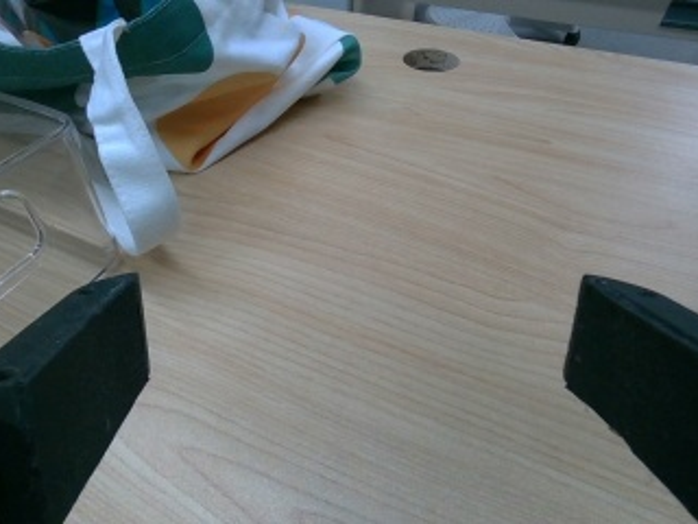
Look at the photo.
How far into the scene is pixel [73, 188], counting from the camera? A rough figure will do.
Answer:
22 centimetres
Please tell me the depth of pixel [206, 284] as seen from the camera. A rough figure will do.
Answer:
23 centimetres
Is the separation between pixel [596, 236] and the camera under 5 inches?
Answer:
No
